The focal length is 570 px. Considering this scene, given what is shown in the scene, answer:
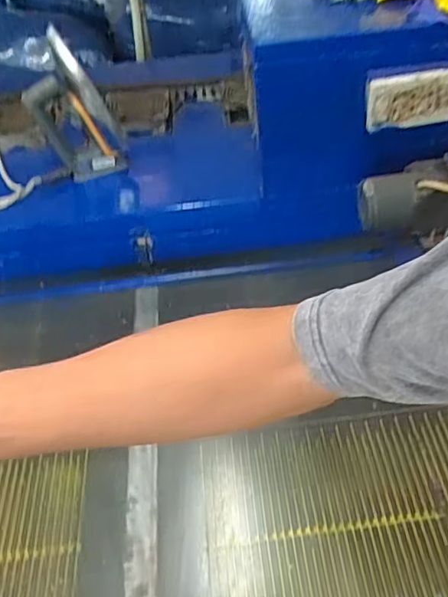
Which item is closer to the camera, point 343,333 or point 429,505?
point 343,333

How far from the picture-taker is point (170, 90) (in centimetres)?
114.6

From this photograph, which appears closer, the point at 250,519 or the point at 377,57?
the point at 250,519

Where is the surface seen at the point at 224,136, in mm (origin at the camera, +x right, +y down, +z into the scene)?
(3, -318, 1143)

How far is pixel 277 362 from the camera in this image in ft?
1.278

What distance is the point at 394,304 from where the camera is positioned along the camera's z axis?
0.336 meters

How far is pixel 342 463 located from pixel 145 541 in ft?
0.831

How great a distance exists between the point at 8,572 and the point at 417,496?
0.484 metres

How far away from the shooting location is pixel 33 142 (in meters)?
1.051

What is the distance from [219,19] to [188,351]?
253.6 cm

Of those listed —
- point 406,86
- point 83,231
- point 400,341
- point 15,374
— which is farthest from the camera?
point 83,231

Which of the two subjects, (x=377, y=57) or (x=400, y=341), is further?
(x=377, y=57)

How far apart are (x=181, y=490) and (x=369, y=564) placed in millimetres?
242

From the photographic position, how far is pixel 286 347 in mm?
390

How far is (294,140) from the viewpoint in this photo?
34.06 inches

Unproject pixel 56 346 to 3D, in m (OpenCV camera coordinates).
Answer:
(-0.267, 0.077, 0.929)

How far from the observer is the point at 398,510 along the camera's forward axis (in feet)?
2.139

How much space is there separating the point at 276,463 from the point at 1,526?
332mm

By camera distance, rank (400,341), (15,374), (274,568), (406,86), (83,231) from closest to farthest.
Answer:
(400,341) < (15,374) < (274,568) < (406,86) < (83,231)

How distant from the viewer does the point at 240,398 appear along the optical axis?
0.395m

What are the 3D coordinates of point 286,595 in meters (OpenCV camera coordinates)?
(0.067, 0.323, 0.602)

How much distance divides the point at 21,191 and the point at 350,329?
0.734m

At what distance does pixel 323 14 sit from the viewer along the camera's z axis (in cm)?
87.1
